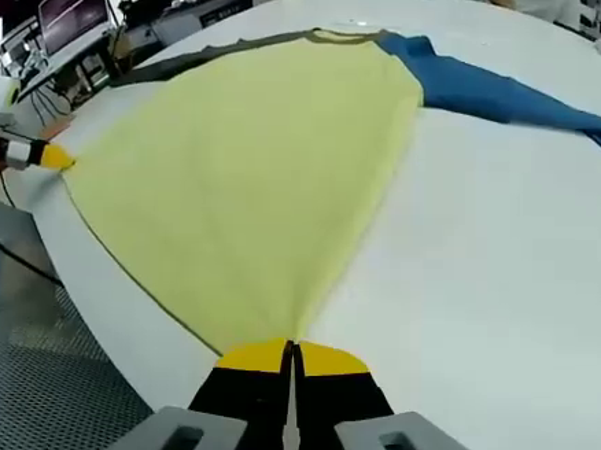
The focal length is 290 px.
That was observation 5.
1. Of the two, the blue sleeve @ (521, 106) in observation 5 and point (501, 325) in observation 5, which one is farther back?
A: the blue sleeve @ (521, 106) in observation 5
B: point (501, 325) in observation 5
A
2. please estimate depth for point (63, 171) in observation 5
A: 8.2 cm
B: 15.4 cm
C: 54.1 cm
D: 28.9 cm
D
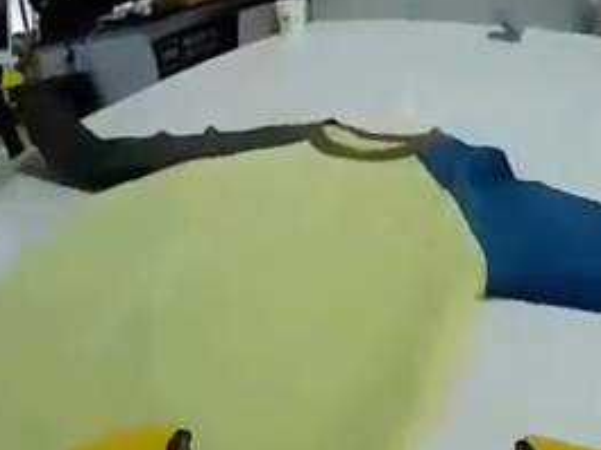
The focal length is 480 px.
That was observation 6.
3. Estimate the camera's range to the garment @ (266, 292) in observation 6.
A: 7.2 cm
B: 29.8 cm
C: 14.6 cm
B
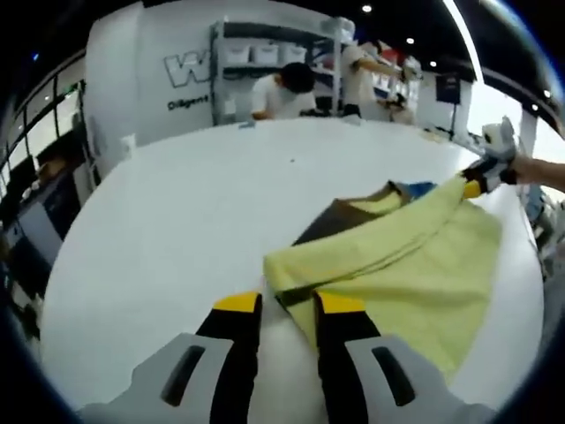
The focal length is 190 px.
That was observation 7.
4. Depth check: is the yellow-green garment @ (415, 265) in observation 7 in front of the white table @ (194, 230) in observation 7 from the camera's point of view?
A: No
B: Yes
B
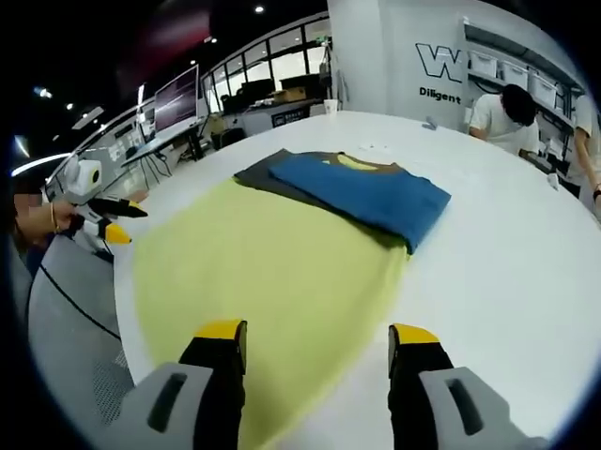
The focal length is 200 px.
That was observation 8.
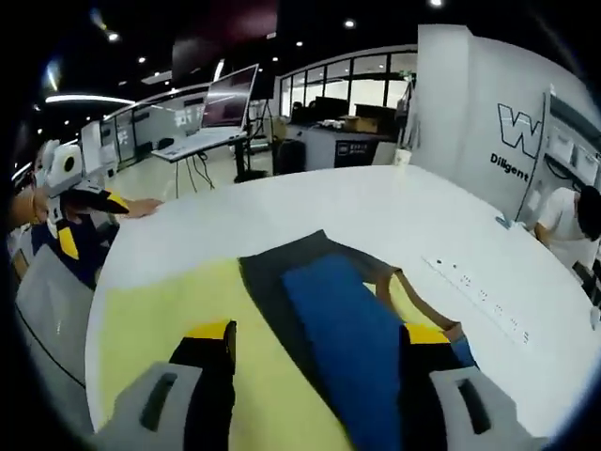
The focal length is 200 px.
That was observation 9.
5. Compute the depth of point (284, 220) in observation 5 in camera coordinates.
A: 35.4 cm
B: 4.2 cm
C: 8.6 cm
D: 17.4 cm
D
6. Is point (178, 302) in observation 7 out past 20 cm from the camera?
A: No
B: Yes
A
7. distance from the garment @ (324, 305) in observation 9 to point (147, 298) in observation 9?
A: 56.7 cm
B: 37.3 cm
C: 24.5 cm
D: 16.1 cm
C
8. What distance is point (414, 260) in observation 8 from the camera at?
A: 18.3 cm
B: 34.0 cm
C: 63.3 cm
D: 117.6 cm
A
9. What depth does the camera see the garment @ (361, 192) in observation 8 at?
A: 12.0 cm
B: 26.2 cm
B
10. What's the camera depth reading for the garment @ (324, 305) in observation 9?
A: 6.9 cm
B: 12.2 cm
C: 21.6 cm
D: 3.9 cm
C
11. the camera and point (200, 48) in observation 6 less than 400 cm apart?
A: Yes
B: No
A
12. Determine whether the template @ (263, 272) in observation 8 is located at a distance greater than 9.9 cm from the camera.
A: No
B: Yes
B
